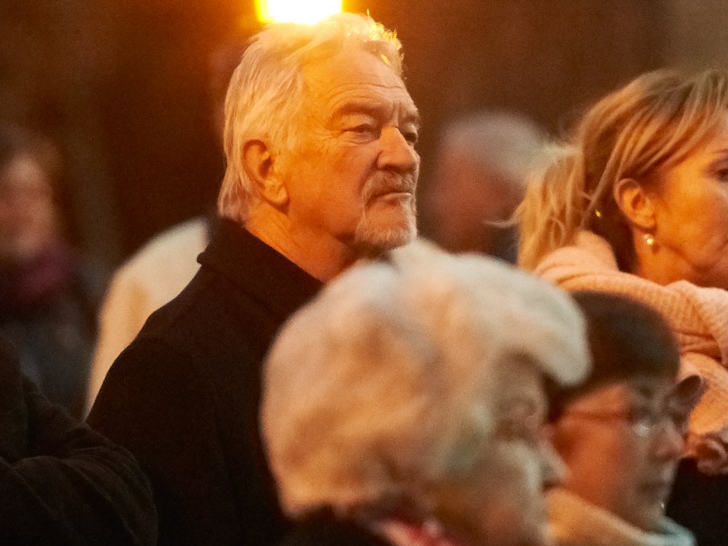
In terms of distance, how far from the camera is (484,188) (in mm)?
18243

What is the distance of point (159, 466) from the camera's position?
10146 mm

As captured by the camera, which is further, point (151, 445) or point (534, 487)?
point (151, 445)

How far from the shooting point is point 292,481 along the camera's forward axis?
7295mm

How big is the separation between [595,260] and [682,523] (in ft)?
2.15

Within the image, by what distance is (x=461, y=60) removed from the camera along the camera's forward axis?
21.2m

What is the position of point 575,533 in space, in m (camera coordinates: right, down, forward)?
(0.33, 0.40, 8.03)

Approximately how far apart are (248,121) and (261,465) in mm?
1105

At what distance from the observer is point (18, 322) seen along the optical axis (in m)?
18.5

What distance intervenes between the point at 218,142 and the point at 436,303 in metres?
9.14

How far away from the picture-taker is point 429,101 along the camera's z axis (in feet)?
71.2

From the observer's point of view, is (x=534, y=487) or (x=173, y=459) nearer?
(x=534, y=487)

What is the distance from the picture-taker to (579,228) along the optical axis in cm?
1107

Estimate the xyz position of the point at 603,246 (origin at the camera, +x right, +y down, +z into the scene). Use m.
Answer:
(0.50, -0.06, 10.90)

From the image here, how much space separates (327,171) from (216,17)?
17.9 m

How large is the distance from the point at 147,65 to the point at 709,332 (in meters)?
19.3

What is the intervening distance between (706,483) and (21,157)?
29.1 feet

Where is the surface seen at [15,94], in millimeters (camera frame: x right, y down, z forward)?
(-2110, -1078, 31417)

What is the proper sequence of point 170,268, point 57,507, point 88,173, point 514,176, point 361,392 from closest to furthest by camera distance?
point 361,392
point 57,507
point 170,268
point 514,176
point 88,173

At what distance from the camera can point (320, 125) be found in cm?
1078

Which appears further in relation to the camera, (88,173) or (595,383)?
(88,173)

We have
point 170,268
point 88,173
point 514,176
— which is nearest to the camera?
point 170,268

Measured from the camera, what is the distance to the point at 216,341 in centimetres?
1034
